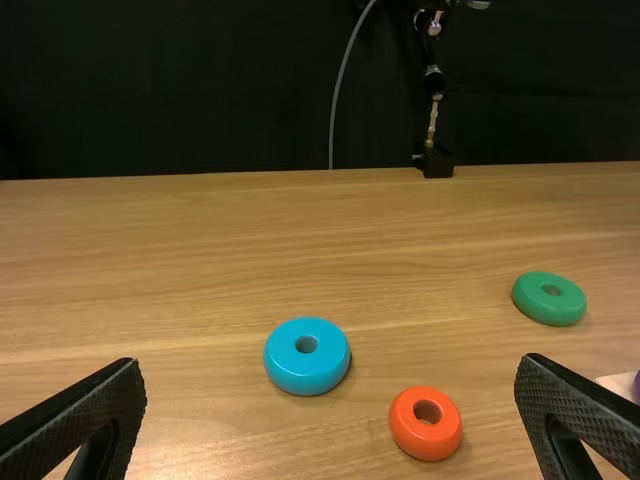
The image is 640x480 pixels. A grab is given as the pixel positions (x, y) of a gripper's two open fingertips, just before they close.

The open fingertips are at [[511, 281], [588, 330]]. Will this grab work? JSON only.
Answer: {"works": true}

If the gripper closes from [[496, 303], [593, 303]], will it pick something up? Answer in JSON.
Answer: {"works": true}

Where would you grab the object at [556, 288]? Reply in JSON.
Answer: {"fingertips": [[500, 286], [595, 323]]}

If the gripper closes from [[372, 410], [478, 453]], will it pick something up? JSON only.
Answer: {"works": true}

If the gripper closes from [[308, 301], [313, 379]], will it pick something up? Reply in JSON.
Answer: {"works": false, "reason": "finger_hits_object"}

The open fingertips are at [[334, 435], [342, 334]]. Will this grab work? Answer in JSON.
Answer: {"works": false, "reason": "slips"}

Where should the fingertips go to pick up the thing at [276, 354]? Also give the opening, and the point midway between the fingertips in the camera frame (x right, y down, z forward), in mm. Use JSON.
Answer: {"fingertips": [[250, 361], [363, 361]], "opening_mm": 81, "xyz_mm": [-12, 89, 281]}

